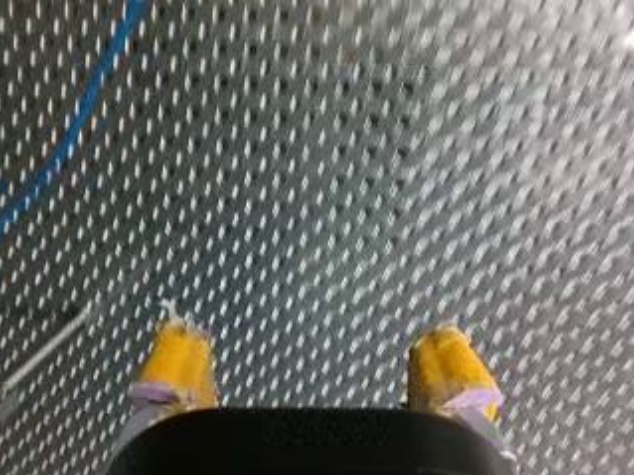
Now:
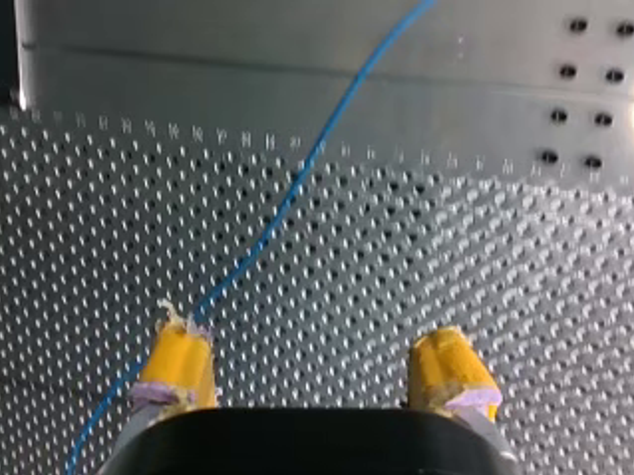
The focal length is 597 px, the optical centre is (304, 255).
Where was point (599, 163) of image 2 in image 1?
out of view
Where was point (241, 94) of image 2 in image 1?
out of view
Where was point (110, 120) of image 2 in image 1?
out of view
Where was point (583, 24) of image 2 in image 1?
out of view
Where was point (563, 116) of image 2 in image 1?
out of view
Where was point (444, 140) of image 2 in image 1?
out of view
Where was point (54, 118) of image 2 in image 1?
out of view
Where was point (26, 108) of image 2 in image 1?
out of view
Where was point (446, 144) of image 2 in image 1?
out of view
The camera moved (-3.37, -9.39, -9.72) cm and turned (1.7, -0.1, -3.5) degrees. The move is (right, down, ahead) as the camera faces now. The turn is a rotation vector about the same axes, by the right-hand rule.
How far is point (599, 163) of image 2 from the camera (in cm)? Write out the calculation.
Same point in image 1: out of view, so can't triangulate
Estimated depth ≈ 42.6 cm
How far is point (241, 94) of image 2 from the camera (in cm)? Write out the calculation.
Same point in image 1: out of view, so can't triangulate
Estimated depth ≈ 45.9 cm
